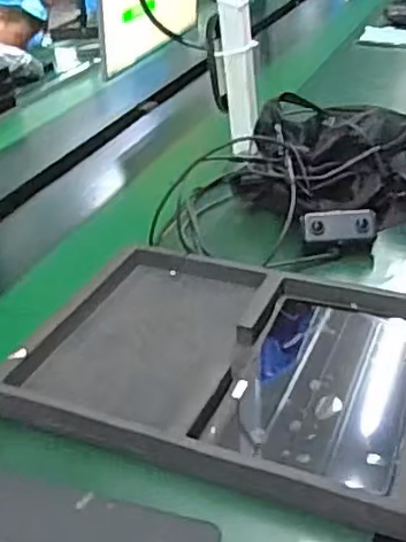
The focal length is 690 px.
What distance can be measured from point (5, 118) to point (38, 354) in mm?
964

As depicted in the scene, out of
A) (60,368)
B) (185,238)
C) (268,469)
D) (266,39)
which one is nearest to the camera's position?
(268,469)

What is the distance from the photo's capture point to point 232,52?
1093mm

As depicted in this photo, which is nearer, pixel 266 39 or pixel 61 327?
pixel 61 327

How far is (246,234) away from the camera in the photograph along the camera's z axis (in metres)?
1.004

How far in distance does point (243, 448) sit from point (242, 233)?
0.432 m

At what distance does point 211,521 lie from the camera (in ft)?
1.953

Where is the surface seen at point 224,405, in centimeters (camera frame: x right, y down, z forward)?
(2.2, 13.1, 68.0)

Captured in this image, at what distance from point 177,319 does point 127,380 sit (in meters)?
0.114

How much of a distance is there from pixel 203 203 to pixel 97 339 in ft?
1.103

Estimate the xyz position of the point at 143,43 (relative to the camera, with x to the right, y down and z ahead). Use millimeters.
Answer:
(-132, -502, 1489)

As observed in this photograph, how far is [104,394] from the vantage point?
71.4cm

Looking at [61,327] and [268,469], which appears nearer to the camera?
[268,469]

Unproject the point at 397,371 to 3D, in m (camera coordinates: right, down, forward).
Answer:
(0.193, 0.100, 0.681)

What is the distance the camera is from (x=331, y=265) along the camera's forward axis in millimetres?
915

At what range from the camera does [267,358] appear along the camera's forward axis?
0.737 meters

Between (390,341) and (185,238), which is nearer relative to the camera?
(390,341)

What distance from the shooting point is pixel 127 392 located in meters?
0.716

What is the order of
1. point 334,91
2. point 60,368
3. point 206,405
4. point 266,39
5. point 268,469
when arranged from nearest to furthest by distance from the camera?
point 268,469 < point 206,405 < point 60,368 < point 334,91 < point 266,39

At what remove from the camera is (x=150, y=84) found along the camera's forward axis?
2.051 m

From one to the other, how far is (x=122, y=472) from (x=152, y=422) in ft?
0.172

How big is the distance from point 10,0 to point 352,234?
163.1cm

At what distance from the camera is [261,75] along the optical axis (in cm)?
266.2
